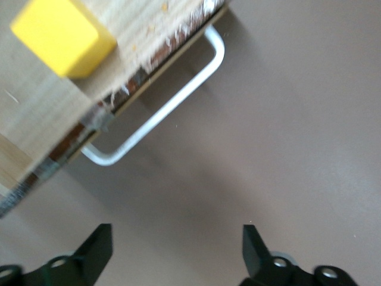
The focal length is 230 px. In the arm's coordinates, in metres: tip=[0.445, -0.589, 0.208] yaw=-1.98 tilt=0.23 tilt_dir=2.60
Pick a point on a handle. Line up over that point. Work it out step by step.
Handle: at (163, 111)
Where the gripper would land: (189, 143)
Gap right in the picture ≈ -0.020 m
Gap up in the picture ≈ 0.071 m
Picture right, in the arm's axes = (cos(yaw), sin(yaw)) = (cos(-1.98), sin(-1.98)) = (-0.398, -0.917)
Picture up, in the arm's axes = (-sin(yaw), cos(yaw)) = (0.917, -0.398)
Move = gap right × picture right + gap up × picture up = -0.020 × (-0.398, -0.917) + 0.071 × (0.917, -0.398) = (0.073, -0.010) m
Target = tip + move = (0.445, -0.589) + (0.073, -0.010) = (0.518, -0.599) m
Length of the move = √(0.073² + (-0.010)²) = 0.074 m
Lined up already (within 0.02 m)? 0.074 ≥ 0.02, so no
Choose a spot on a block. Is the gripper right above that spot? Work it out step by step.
Block: at (59, 35)
Where the gripper would land: (189, 143)
Gap right in the picture ≈ -0.092 m
Gap up in the picture ≈ 0.139 m
Picture right, in the arm's axes = (cos(yaw), sin(yaw)) = (cos(-1.98), sin(-1.98)) = (-0.398, -0.917)
Picture up, in the arm's axes = (-sin(yaw), cos(yaw)) = (0.917, -0.398)
Move = gap right × picture right + gap up × picture up = -0.092 × (-0.398, -0.917) + 0.139 × (0.917, -0.398) = (0.164, 0.029) m
Target = tip + move = (0.445, -0.589) + (0.164, 0.029) = (0.609, -0.560) m
Length of the move = √(0.164² + 0.029²) = 0.167 m
Lined up (within 0.02 m)? 0.167 ≥ 0.02, so no
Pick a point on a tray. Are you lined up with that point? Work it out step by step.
Tray: at (35, 113)
Where the gripper would land: (189, 143)
Gap right in the picture ≈ -0.161 m
Gap up in the picture ≈ 0.070 m
Picture right, in the arm's axes = (cos(yaw), sin(yaw)) = (cos(-1.98), sin(-1.98)) = (-0.398, -0.917)
Picture up, in the arm's axes = (-sin(yaw), cos(yaw)) = (0.917, -0.398)
Move = gap right × picture right + gap up × picture up = -0.161 × (-0.398, -0.917) + 0.070 × (0.917, -0.398) = (0.128, 0.120) m
Target = tip + move = (0.445, -0.589) + (0.128, 0.120) = (0.573, -0.469) m
Length of the move = √(0.128² + 0.120²) = 0.175 m
Lined up (within 0.02 m)? 0.175 ≥ 0.02, so no
